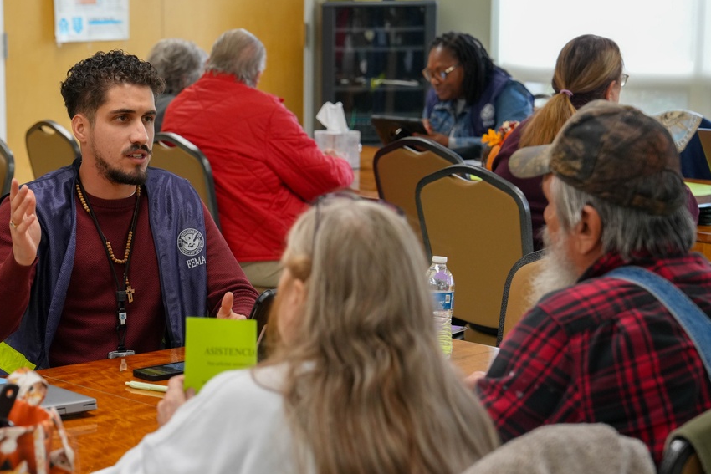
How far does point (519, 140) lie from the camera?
340 centimetres

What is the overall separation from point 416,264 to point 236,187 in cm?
299

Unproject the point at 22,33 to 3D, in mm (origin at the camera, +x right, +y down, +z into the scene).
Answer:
(-1935, -1185, 6004)

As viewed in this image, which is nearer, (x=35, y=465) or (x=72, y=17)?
(x=35, y=465)

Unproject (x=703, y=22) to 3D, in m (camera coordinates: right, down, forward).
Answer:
(2.07, -1.28, 6.23)

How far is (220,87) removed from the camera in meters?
4.17

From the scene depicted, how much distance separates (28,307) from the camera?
238cm

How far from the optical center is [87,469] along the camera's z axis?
5.12 feet

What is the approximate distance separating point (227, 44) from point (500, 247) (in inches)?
59.3

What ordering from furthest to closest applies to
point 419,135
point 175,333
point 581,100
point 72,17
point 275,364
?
point 72,17 → point 419,135 → point 581,100 → point 175,333 → point 275,364

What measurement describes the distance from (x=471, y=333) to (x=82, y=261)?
159 centimetres

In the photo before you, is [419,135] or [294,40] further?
[294,40]

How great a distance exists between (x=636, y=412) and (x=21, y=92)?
5.35 metres

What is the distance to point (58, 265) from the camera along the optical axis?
7.89 feet

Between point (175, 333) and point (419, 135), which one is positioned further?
point (419, 135)

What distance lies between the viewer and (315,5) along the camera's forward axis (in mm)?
7783

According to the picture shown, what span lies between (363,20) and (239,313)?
215 inches

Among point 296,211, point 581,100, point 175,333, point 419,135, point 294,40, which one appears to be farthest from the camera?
point 294,40

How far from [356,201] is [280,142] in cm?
291

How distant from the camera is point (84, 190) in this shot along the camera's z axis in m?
2.50

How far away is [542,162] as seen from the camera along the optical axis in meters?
1.72

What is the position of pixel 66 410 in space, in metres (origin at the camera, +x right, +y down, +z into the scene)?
(-0.50, 0.30, 1.79)

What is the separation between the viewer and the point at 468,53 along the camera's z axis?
5283mm
